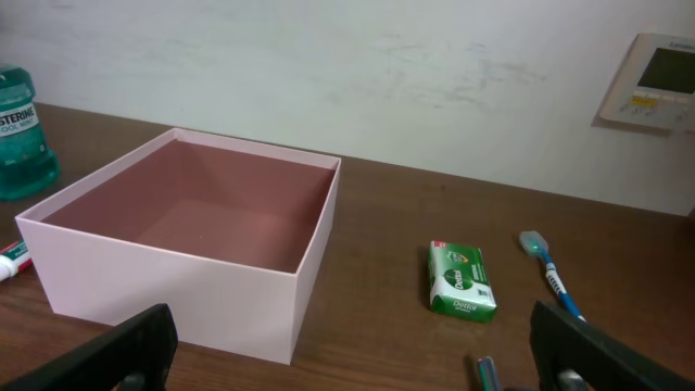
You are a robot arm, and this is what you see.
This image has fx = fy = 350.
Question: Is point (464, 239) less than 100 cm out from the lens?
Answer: Yes

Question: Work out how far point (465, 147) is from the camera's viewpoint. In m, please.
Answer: 0.60 m

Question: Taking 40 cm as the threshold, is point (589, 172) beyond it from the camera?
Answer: Yes

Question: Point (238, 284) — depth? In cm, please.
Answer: 22 cm

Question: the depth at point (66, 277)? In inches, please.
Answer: 10 in

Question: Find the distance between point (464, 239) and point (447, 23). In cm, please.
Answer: 32 cm

